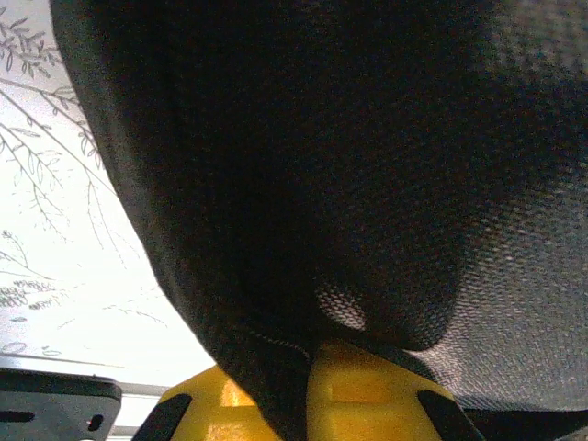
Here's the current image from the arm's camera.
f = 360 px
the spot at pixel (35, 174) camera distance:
0.139 metres
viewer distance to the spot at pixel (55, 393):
0.171 metres
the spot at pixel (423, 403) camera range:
0.060 metres
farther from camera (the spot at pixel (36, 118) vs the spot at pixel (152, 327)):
The spot at pixel (152, 327)
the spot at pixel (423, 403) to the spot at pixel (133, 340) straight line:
0.163 metres
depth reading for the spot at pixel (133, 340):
0.182 metres
